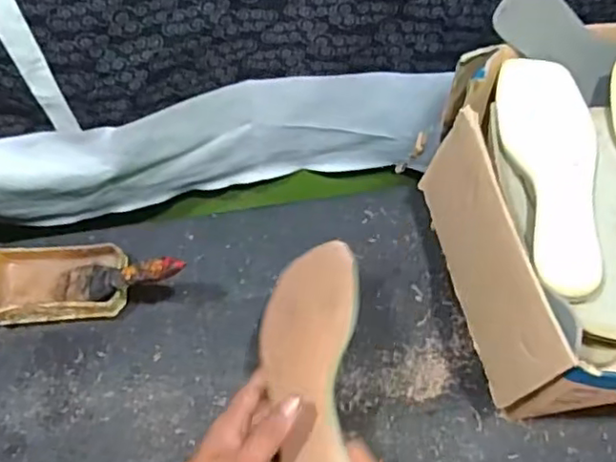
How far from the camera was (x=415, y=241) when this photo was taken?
0.678m

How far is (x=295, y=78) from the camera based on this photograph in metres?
0.841

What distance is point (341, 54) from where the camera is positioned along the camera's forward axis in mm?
795

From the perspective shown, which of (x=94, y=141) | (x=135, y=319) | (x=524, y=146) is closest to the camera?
(x=524, y=146)

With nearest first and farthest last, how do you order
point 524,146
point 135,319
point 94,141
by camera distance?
point 524,146
point 135,319
point 94,141

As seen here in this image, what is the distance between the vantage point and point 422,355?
655mm

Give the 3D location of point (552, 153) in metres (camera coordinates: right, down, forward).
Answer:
(0.218, -0.069, 0.571)

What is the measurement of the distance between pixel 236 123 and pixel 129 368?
0.407 meters

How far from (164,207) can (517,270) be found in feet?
2.162

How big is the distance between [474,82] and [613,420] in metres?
0.341

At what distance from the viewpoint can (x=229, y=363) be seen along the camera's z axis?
2.083 feet

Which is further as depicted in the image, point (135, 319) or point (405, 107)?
point (405, 107)

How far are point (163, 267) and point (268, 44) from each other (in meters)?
0.346

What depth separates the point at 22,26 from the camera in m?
0.632

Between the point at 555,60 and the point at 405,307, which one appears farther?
the point at 405,307

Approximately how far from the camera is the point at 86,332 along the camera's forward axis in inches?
24.79

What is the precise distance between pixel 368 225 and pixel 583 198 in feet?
0.725

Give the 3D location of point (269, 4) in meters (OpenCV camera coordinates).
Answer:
(-0.043, -0.253, 0.713)

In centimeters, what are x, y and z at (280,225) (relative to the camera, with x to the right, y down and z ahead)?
(-2.9, -0.6, 68.0)

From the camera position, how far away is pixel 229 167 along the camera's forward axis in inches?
39.11

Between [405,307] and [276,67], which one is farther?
[276,67]

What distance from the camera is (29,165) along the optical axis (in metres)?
0.810

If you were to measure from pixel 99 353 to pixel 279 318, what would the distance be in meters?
0.213
